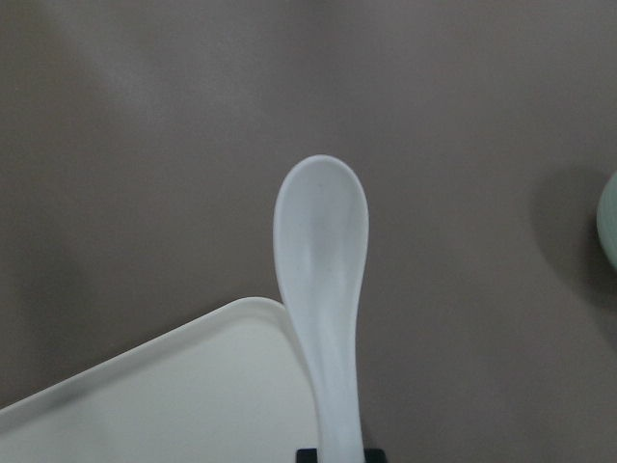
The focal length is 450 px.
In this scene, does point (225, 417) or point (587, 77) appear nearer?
point (225, 417)

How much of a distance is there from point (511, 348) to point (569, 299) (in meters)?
0.070

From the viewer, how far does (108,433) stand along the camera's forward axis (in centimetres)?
25.5

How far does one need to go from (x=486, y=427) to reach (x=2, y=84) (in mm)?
420

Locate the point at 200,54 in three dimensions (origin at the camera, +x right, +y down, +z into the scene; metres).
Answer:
(-0.091, -0.149, 0.373)

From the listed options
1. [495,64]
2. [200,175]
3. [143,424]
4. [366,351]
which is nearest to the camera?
[143,424]

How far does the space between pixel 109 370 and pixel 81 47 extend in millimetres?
251

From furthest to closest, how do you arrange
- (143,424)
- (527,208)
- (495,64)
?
(495,64)
(527,208)
(143,424)

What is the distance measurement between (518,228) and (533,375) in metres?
0.117

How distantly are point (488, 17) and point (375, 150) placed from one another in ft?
0.733

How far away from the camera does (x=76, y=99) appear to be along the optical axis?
334mm

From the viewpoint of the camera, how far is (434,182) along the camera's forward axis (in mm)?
370

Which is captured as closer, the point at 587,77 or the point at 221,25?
the point at 221,25

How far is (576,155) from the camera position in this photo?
414 mm

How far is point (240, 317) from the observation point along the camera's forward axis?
11.62 inches

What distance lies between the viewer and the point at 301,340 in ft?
0.635

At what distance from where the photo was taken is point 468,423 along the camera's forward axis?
0.982 ft

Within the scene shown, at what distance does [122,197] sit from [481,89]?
33.1 centimetres

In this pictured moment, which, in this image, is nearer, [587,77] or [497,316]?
[497,316]

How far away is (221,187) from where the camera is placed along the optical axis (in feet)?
1.083

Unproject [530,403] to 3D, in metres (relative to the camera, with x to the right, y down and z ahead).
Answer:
(0.155, 0.119, 0.313)

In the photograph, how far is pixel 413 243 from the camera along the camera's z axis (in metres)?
0.343

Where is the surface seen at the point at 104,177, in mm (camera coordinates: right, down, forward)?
(-143, -39, 315)
